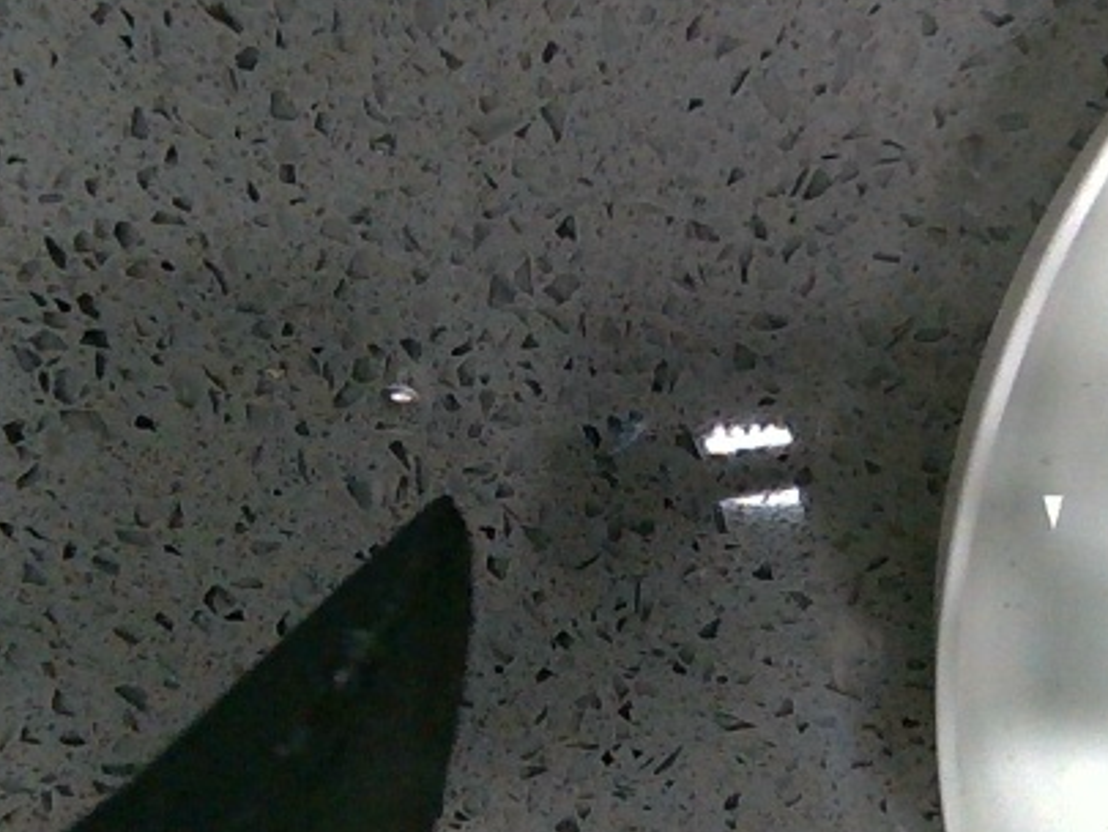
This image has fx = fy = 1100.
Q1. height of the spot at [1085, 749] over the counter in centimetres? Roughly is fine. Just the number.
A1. 0

